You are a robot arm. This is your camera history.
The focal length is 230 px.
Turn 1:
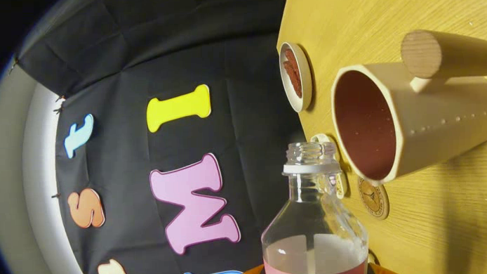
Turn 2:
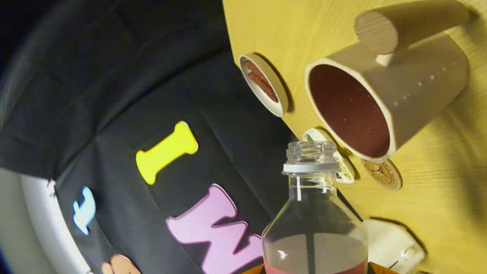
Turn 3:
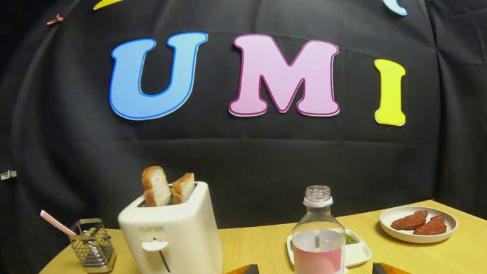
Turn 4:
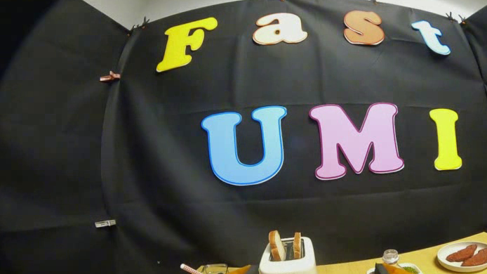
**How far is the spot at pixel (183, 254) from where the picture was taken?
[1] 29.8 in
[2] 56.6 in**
1

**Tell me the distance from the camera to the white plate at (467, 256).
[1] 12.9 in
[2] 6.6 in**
1

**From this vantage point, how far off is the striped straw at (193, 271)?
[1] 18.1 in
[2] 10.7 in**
1

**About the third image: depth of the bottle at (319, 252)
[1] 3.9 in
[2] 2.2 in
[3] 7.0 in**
3

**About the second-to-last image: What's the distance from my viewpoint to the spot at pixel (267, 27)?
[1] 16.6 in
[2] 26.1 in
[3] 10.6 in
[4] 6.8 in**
2

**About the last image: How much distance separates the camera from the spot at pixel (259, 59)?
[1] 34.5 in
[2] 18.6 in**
1

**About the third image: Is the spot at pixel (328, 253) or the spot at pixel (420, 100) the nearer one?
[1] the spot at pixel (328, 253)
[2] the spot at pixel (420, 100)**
1

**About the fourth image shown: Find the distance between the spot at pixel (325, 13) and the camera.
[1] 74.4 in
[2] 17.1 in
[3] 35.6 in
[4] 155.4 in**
3

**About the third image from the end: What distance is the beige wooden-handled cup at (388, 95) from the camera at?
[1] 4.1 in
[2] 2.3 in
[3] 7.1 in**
1

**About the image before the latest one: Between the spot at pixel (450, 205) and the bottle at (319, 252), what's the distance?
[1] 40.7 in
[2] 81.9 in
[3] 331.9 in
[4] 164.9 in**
1

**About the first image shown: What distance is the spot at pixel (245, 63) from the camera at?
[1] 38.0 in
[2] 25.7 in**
1

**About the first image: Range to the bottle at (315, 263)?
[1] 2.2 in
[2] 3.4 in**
2

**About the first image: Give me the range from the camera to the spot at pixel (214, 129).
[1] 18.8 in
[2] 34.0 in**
2

